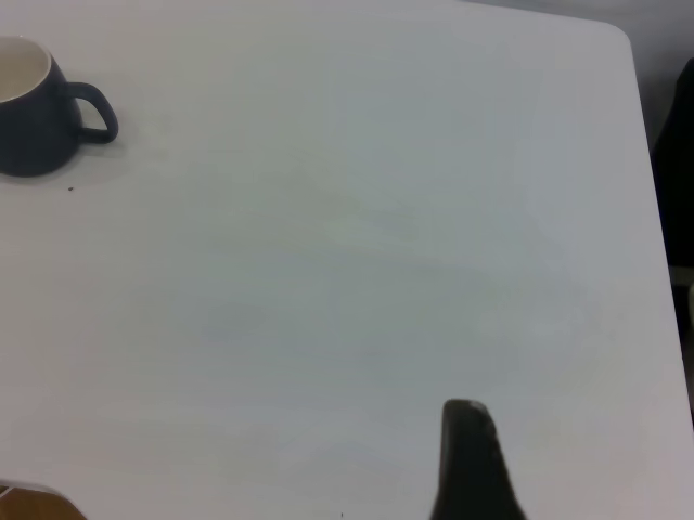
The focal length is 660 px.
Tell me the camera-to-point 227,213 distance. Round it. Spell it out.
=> Fifty-six centimetres
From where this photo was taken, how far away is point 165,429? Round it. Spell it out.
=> Forty-six centimetres
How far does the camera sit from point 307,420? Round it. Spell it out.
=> Forty-seven centimetres
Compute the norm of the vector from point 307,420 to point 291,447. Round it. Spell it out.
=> Two centimetres
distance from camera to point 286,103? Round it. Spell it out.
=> Sixty-three centimetres
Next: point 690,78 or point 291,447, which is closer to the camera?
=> Point 291,447
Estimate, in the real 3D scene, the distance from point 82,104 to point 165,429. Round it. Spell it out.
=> Thirty-two centimetres
